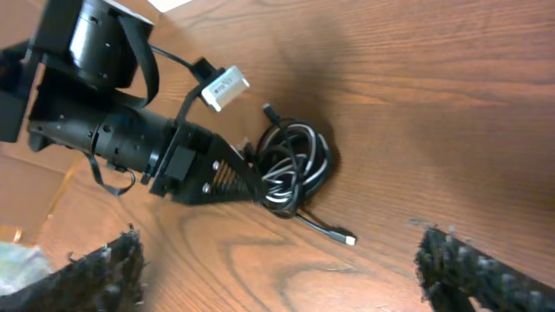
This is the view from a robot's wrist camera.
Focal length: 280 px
I want to know how far the small plug at pixel (348, 238) is from the camera. Measure in cm. No need to be exact. 27 cm
Is the small plug at pixel (348, 238) sitting left or right of the fingertips? right
